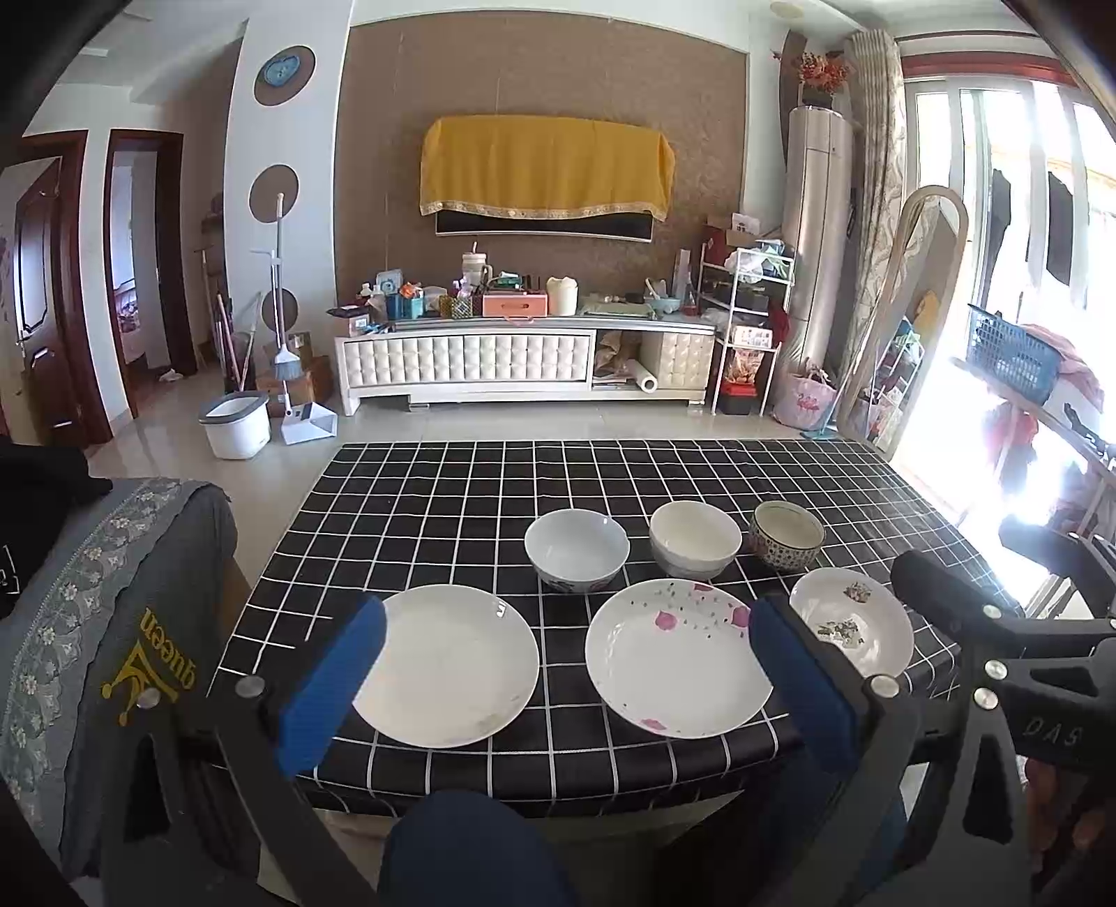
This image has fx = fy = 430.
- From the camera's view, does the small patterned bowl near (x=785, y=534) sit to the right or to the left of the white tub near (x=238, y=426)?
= right
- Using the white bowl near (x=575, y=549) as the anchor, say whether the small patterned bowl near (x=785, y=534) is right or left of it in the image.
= right
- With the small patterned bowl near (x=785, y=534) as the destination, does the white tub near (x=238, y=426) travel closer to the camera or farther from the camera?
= closer
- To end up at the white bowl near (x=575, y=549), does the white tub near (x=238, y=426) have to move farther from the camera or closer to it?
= closer
